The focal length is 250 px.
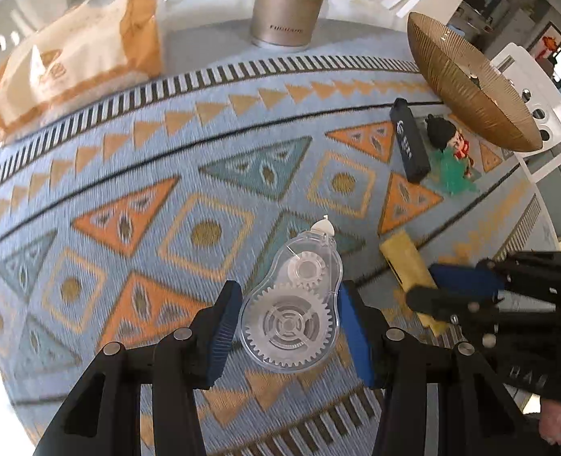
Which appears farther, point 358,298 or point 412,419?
point 358,298

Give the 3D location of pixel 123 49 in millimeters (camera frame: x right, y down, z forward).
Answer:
(-118, -131, 121)

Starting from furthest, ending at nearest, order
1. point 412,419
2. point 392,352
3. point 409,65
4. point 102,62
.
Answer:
1. point 409,65
2. point 102,62
3. point 392,352
4. point 412,419

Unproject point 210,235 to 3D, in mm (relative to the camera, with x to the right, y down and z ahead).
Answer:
(-40, 4, 141)

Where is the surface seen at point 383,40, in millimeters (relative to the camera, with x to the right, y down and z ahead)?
(158, -292, 282)

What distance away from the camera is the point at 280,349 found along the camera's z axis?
0.110m

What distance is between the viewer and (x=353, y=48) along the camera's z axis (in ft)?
0.813

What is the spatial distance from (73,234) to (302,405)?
0.177 metres

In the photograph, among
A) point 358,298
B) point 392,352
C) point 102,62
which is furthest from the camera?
point 102,62

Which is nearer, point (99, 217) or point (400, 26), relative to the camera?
point (99, 217)

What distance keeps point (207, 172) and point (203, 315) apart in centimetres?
9.6

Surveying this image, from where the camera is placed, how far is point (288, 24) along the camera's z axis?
0.182 metres

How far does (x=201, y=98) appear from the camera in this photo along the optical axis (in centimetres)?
17.4

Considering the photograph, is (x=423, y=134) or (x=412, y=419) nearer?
(x=412, y=419)

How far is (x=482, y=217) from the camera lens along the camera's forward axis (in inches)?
7.57

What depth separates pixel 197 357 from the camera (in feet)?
0.230

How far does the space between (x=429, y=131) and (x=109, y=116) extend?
0.289 m

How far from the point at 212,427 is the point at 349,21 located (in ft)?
1.638

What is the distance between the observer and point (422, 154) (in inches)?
6.61

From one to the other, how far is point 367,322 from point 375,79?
25.9 centimetres

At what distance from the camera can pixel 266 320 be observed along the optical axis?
113mm

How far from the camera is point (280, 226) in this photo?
151 millimetres

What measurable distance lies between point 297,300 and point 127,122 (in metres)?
0.177
